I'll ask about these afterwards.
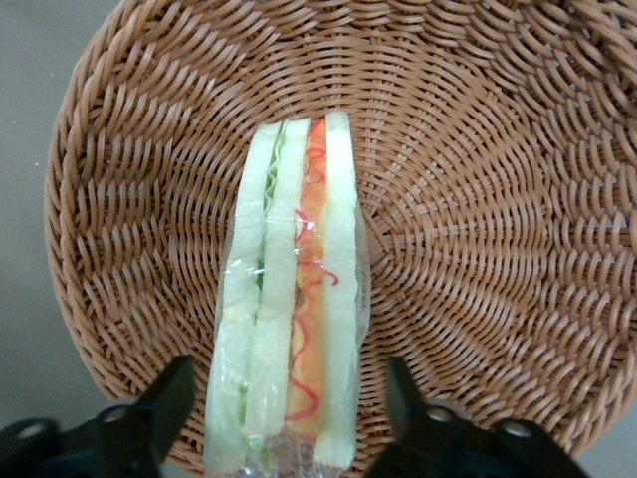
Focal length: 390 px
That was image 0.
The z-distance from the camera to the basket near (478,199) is 20.4 cm.
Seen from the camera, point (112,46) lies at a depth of 16.1 cm.
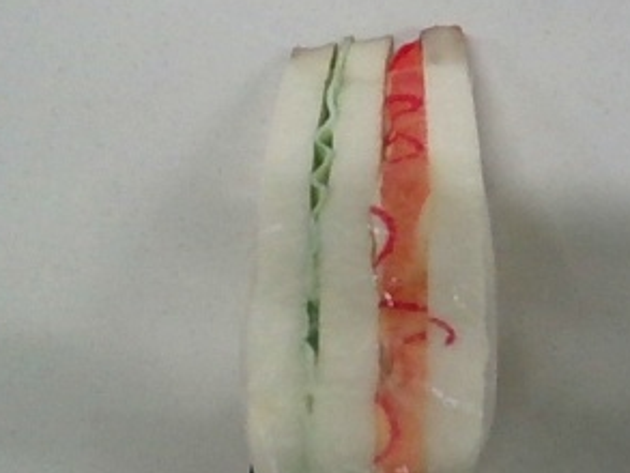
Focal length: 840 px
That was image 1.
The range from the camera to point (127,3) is 23.1 cm.
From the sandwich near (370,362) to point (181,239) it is 9.5 cm.
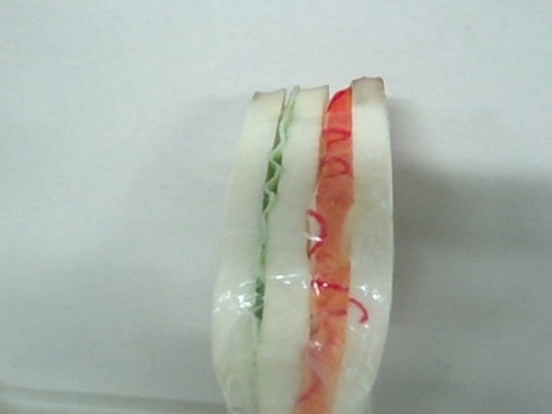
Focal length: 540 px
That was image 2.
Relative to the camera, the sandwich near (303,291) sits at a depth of 13.6 cm.
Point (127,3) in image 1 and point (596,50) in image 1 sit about 12.5 cm from each other.
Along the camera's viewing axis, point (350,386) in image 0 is 12.6 cm out.
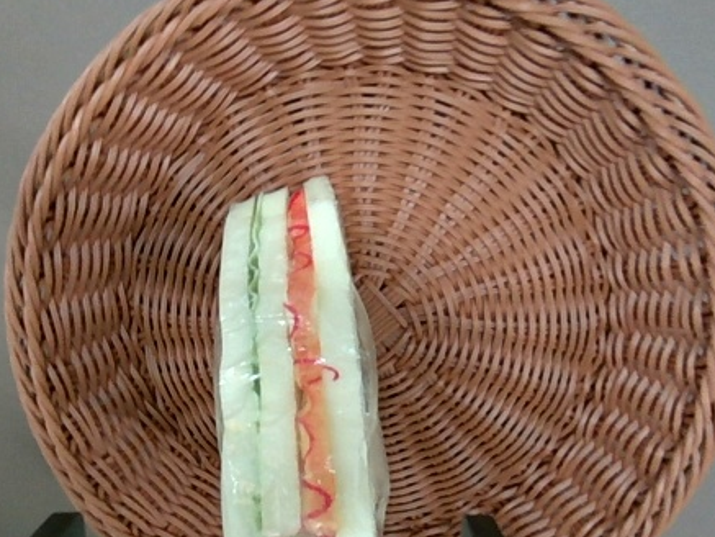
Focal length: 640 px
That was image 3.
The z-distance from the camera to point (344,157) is 27.7 cm.
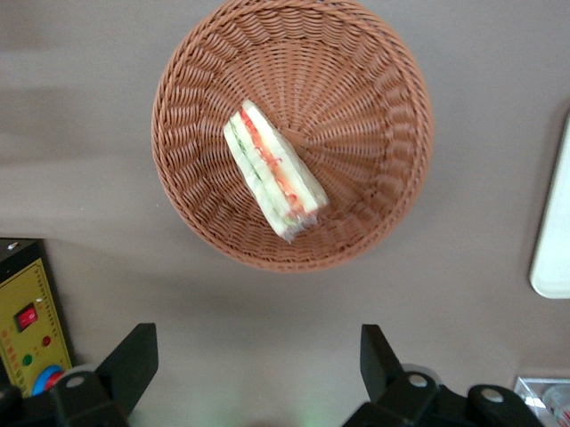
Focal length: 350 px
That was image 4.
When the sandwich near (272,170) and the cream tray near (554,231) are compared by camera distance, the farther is the cream tray.
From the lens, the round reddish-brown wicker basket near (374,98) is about 37.9 cm away.
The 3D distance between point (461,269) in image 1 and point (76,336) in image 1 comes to 13.1 cm.
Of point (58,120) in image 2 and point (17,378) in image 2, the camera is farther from point (17,378) in image 2.
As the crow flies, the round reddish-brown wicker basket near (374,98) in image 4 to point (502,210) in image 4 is 22.0 cm.
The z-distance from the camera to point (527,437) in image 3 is 29.6 cm.
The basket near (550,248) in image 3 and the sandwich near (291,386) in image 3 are 13.4 cm apart.
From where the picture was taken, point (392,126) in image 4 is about 38.1 cm away.
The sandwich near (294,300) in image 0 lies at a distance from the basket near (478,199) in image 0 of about 12.3 cm.
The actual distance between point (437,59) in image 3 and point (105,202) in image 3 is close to 14.9 cm.
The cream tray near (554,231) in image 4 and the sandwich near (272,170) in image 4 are 37.6 cm apart.
